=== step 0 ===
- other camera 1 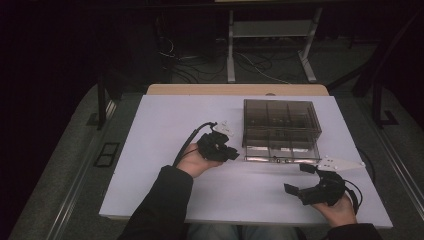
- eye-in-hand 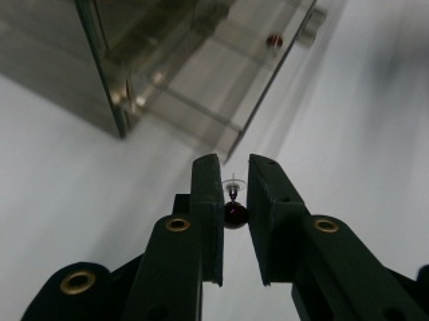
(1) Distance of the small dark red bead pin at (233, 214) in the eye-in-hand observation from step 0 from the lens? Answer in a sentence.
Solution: The camera is 0.090 metres from the small dark red bead pin at (233, 214) in the eye-in-hand observation from step 0.
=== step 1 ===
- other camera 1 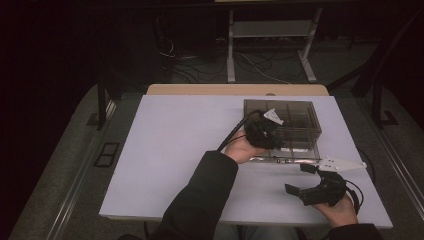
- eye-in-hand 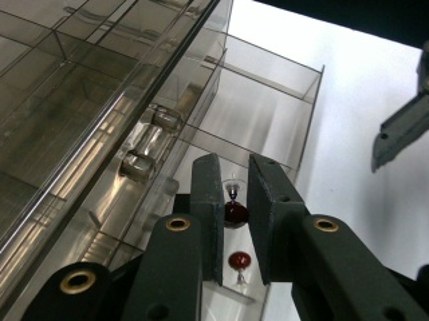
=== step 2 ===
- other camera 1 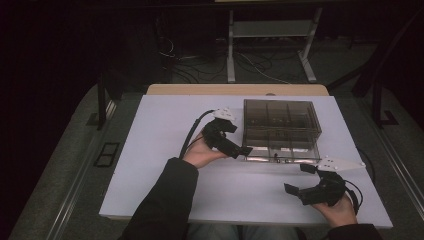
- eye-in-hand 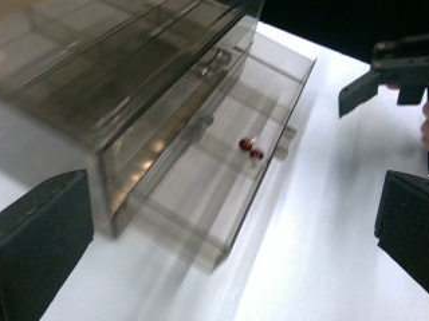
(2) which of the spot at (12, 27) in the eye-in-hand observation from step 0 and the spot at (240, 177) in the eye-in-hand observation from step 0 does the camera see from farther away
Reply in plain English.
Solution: Probably the spot at (240, 177) in the eye-in-hand observation from step 0.
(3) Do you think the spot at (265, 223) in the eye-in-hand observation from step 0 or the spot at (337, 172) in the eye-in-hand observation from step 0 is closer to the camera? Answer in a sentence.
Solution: The spot at (265, 223) in the eye-in-hand observation from step 0 is closer.
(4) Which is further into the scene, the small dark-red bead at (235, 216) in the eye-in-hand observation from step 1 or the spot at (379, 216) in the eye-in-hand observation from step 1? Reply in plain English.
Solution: The spot at (379, 216) in the eye-in-hand observation from step 1, by depth.
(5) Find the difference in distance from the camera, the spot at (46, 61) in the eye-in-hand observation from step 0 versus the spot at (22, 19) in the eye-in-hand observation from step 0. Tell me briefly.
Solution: Roughly 0.024 metres.
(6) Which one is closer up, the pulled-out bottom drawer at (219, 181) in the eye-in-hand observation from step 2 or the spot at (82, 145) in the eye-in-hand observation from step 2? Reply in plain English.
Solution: Looks like the spot at (82, 145) in the eye-in-hand observation from step 2.
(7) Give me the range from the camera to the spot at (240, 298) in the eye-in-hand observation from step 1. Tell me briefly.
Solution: Depth: 0.170 metres.
